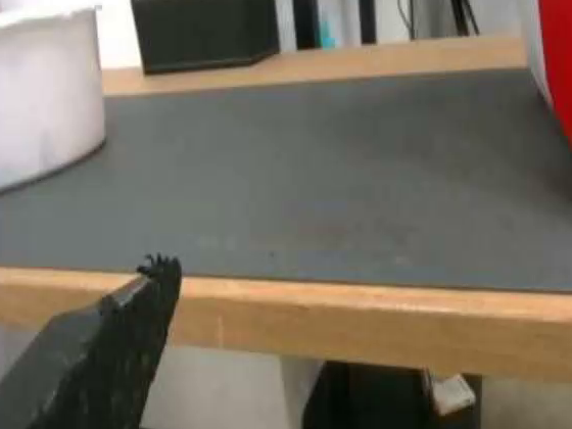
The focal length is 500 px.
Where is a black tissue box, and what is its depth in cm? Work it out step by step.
Location: (209, 26)
Opposite edges: (137, 34), (276, 18)
Apparent size = √((276 − 137)² + (34 − 18)²) = 140 px
Physical size ≈ 23.0 cm
Distance = focal length × physical size / apparent size = 500 × 23.0 / 140 = 82.1 cm
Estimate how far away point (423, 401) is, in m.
1.277
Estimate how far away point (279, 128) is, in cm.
47.7
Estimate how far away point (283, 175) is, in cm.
37.6
